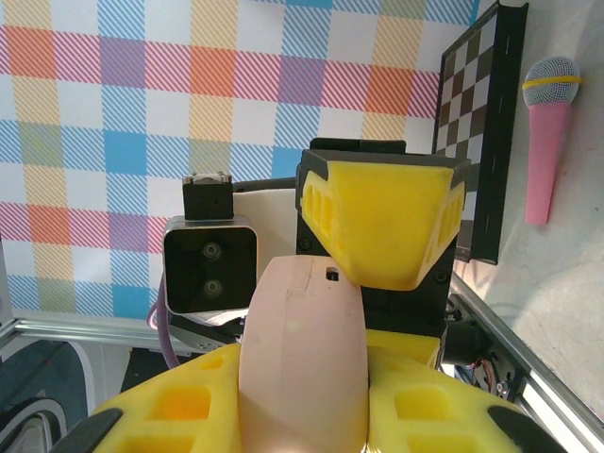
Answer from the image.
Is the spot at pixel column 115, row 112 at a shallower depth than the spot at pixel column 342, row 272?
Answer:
no
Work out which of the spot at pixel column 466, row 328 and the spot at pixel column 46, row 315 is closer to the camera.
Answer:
spot at pixel column 466, row 328
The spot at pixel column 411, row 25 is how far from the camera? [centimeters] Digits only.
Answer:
69.7
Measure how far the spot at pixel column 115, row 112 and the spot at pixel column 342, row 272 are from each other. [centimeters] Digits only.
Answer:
79.2
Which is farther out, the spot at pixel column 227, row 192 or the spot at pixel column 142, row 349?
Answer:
spot at pixel column 142, row 349
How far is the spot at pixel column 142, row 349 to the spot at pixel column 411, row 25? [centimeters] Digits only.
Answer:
99.2
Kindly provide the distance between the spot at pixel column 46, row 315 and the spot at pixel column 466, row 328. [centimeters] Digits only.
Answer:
91.8
